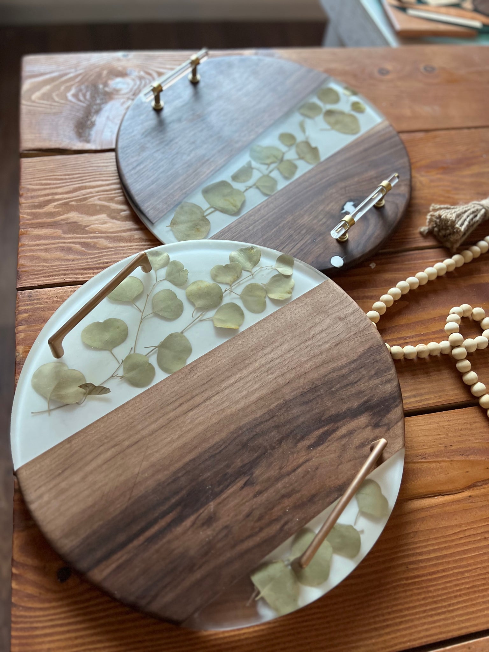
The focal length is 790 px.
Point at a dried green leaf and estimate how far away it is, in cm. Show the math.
Location: (315, 563)
Endpoints: (304, 527), (317, 585)
Apparent size = √((317 − 304)² + (585 − 527)²) = 59 px
Real size ≈ 5.2 cm
Depth = focal length × real size ÷ apparent size = 790 × 5.2 ÷ 59 = 69.6 cm
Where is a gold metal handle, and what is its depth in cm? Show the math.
Location: (343, 503)
Endpoints: (301, 566), (385, 440)
Apparent size = √((385 − 301)² + (566 − 440)²) = 151 px
Real size ≈ 12.9 cm
Depth = focal length × real size ÷ apparent size = 790 × 12.9 ÷ 151 = 67.5 cm
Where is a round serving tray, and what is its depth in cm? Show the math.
Location: (203, 429)
Endpoints: (50, 540), (360, 312)
Apparent size = √((360 − 50)² + (540 − 312)²) = 385 px
Real size ≈ 35.6 cm
Depth = focal length × real size ÷ apparent size = 790 × 35.6 ÷ 385 = 73.0 cm
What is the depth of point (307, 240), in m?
0.857
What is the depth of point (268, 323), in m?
0.788
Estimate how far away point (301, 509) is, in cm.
70.5
